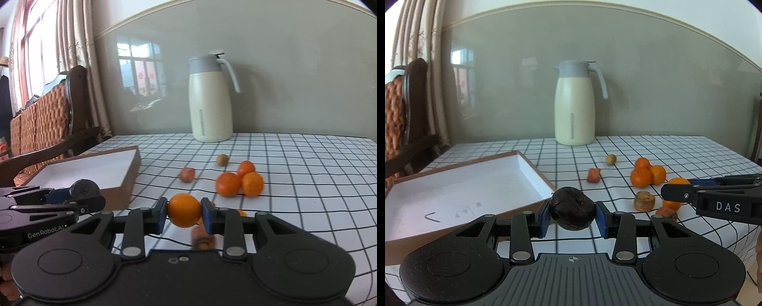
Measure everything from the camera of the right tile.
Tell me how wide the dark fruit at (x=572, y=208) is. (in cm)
3.8 cm
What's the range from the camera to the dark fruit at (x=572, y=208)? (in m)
0.127 m
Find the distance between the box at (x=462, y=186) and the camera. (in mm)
317 mm
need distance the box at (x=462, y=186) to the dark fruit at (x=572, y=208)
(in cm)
30.1 cm
